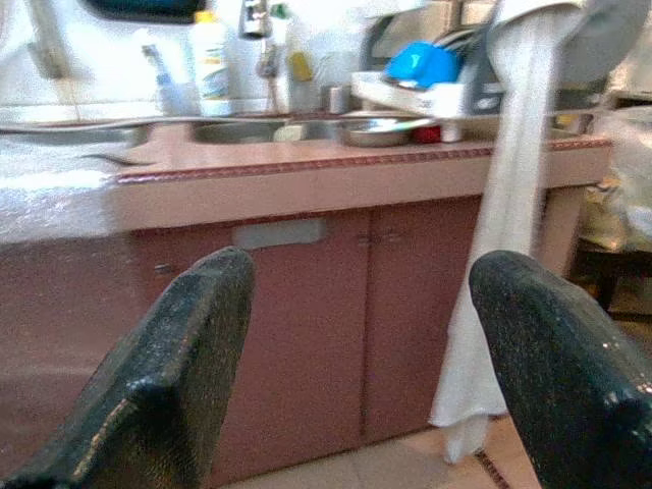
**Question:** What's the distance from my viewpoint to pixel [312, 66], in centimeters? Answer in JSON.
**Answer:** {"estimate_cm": 107.1}

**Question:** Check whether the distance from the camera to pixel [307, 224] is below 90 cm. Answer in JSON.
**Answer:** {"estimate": true}

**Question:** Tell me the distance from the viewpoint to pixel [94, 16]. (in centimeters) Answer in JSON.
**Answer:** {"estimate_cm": 91.2}

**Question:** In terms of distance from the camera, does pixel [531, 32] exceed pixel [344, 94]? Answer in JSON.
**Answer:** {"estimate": false}

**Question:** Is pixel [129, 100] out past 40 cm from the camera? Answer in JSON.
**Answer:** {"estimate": true}

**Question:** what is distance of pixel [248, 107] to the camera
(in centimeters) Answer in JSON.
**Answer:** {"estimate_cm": 107.8}

